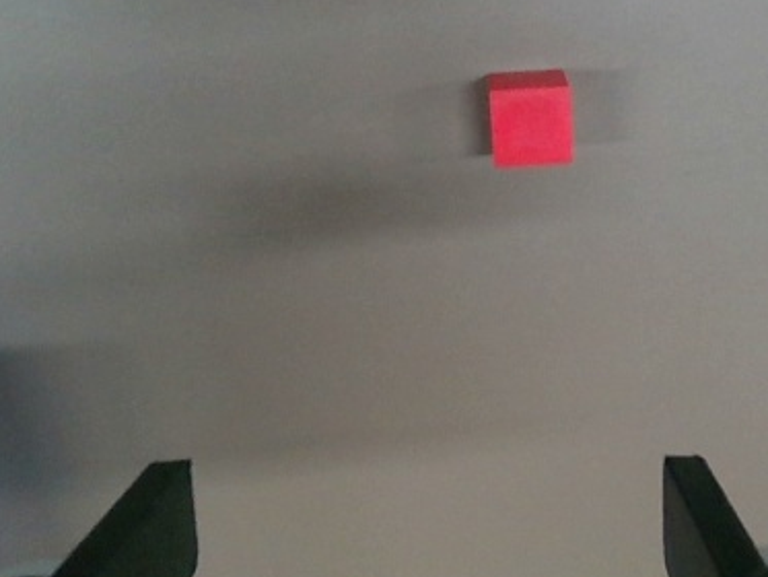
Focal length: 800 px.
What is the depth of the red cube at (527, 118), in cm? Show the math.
Real size ≈ 3.6 cm
Endpoints: (490, 121), (572, 116)
Size in pixels = √((572 − 490)² + (121 − 116)²) = 82 px
Distance = focal length × real size / size in pixels = 800 × 3.6 / 82 = 35.1 cm
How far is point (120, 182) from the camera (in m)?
0.39
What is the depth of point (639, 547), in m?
0.47
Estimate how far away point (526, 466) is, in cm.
45.0
